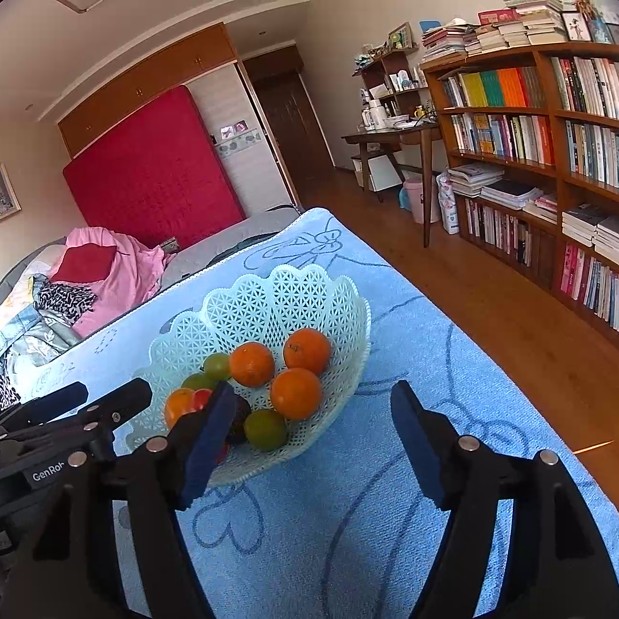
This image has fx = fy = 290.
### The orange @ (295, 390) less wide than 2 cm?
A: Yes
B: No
B

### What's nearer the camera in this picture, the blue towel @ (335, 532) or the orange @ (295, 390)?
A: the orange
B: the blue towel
B

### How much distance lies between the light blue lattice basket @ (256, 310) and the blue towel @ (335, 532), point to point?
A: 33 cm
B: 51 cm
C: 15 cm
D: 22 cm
D

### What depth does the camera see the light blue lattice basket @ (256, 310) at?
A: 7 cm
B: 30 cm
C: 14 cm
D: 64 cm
B

